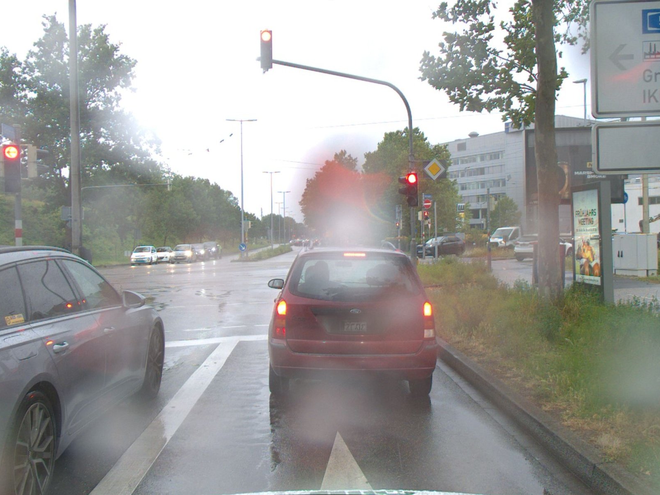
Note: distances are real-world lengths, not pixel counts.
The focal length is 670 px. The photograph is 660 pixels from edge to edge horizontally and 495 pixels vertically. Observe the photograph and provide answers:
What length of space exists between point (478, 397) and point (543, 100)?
304 cm

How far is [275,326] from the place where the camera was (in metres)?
6.03

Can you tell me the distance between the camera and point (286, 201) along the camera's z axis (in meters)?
6.14

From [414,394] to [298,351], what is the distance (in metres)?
1.13

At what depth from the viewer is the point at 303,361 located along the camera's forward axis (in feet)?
19.7

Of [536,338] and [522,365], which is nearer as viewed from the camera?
[522,365]

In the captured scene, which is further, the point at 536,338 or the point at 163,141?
the point at 163,141

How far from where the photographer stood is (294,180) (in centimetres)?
602

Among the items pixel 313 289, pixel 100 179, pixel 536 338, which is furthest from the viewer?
pixel 100 179

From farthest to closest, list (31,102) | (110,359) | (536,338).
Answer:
1. (31,102)
2. (536,338)
3. (110,359)

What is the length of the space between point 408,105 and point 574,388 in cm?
1085

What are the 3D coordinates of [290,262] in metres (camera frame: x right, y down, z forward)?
(-0.37, 0.13, 6.16)

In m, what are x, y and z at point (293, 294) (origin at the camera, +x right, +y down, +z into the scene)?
(-0.33, 0.41, 6.16)

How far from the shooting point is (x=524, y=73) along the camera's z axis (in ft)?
22.9

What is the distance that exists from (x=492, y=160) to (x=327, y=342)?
2742mm

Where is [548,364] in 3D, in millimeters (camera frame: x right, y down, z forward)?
(2334, 1189, 7150)

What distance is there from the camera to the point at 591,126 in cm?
695

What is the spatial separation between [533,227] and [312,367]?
2.78 metres

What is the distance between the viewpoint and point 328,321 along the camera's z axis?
606 centimetres

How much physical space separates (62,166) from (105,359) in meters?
58.6

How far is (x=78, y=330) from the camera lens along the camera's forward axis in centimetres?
451

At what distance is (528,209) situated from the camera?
7.05 m

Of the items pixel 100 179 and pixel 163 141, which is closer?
pixel 100 179
